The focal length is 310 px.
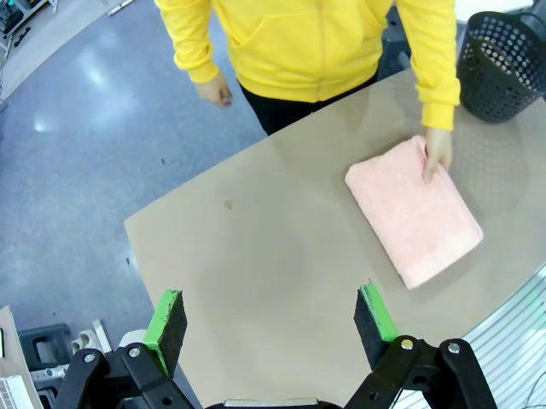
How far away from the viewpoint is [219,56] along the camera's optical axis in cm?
192.2

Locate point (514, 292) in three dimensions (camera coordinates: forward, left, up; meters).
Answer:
(0.524, -0.539, -0.186)

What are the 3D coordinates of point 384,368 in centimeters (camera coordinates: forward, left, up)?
(8.2, -3.4, -4.9)

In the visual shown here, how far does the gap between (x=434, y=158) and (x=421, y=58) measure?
0.193 metres

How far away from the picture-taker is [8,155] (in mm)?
2096

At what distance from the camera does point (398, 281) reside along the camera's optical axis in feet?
1.902

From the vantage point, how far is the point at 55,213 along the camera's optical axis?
183.0 cm

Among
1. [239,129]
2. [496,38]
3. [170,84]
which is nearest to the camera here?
[496,38]

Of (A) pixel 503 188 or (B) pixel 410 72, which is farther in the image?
(B) pixel 410 72

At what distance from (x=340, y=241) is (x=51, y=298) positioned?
6.701 feet

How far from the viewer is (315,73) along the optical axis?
0.614m

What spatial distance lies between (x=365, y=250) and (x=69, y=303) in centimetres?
191.3

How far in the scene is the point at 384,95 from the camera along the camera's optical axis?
687mm

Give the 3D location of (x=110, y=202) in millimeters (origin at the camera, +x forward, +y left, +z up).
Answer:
(1760, 1015, 44)

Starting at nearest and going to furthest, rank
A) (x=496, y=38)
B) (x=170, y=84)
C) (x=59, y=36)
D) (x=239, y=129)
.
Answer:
(x=496, y=38), (x=239, y=129), (x=170, y=84), (x=59, y=36)

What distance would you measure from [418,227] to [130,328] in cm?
161.0

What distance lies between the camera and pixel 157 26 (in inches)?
83.39

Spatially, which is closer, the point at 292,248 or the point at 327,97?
the point at 292,248

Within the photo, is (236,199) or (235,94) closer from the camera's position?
(236,199)

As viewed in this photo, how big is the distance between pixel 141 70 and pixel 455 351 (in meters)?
2.442

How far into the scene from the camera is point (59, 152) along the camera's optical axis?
195.5cm

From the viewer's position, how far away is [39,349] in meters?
1.557

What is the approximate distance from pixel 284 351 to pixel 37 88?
320.1 cm
